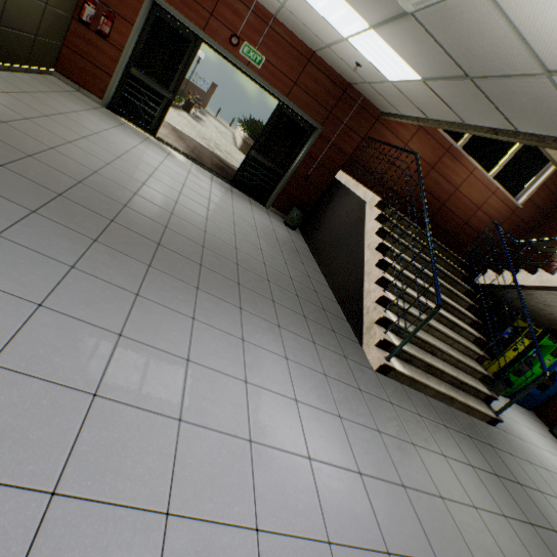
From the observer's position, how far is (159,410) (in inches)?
77.3

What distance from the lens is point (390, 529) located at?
2.32 m

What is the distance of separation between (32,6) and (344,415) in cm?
692

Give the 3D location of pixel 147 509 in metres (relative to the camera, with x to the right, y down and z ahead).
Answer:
(-0.60, 1.05, 1.54)

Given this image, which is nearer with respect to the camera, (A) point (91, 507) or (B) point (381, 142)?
(A) point (91, 507)

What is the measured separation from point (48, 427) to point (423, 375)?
447 centimetres

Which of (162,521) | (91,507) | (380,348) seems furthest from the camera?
(380,348)

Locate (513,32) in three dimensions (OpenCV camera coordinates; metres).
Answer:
(1.87, -1.96, 2.55)

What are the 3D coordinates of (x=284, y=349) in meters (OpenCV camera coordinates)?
(0.05, 0.71, 3.34)

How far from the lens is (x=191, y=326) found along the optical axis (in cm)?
276

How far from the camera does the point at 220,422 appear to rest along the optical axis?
216 centimetres

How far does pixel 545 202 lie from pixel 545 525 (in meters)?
8.67

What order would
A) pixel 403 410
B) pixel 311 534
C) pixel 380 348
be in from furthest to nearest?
pixel 380 348
pixel 403 410
pixel 311 534

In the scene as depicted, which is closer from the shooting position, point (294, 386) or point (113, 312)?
point (113, 312)

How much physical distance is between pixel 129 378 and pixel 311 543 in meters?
1.41

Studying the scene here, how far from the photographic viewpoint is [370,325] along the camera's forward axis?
4677mm

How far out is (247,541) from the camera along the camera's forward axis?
5.56 feet

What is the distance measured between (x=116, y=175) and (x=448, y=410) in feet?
18.3

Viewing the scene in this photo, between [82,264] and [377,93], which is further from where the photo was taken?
[377,93]

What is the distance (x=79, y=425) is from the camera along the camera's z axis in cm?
163

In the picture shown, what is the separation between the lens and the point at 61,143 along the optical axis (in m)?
4.02

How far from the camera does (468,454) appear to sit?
13.1 ft

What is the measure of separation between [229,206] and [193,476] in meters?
5.17
